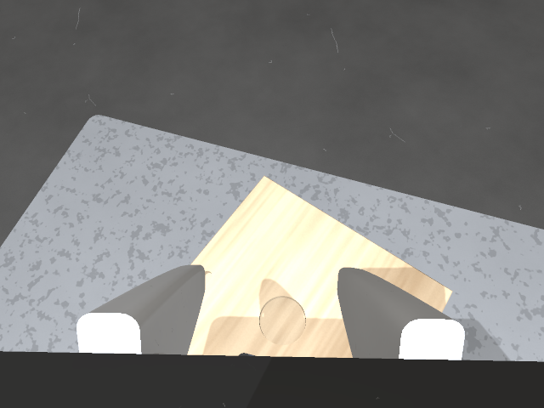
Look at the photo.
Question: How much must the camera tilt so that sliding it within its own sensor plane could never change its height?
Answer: 25 degrees.

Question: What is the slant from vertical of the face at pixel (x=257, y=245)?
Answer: 90 degrees.

